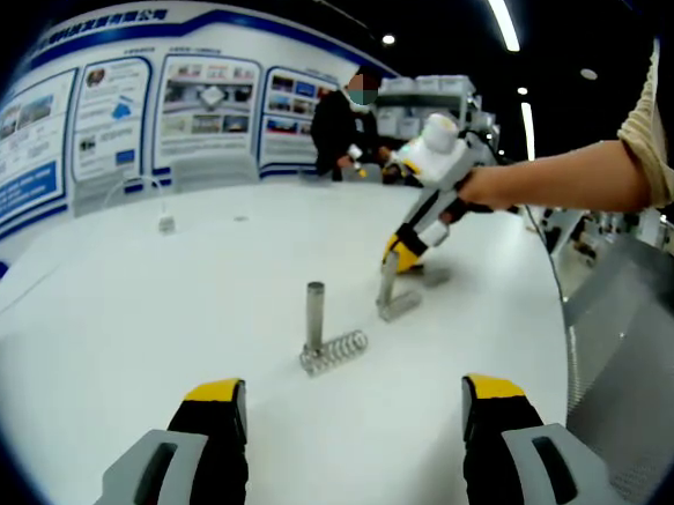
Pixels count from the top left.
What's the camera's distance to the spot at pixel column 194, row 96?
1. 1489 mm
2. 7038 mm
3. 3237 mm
1.
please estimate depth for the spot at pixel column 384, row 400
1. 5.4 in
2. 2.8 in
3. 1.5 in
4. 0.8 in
1.
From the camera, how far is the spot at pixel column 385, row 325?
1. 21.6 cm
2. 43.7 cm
1.
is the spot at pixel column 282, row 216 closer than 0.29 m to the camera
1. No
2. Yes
1.
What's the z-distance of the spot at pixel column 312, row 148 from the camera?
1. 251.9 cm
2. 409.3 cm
1.
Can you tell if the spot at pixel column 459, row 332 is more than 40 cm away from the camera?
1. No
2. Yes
1.
